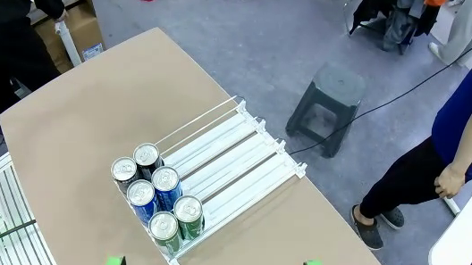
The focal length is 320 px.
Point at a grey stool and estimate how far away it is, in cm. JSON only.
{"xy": [330, 103], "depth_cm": 148.8}
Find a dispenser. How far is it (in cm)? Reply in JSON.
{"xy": [231, 156], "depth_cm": 76.4}
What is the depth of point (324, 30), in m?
2.263
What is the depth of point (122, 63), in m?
0.910
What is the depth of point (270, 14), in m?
2.315
